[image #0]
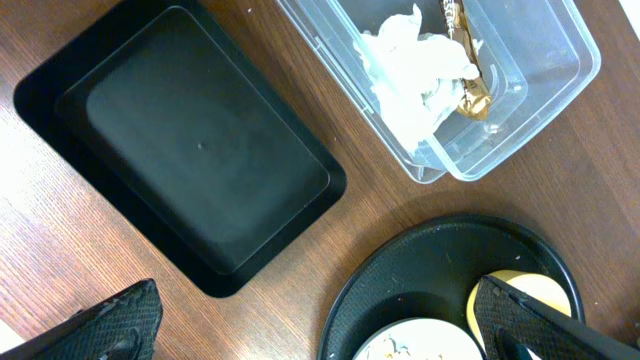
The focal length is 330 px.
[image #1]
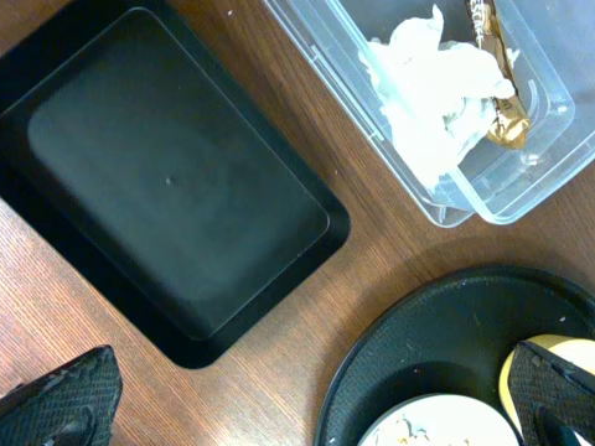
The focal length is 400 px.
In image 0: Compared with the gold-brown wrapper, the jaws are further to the left in the image.
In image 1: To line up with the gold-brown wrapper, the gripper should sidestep right.
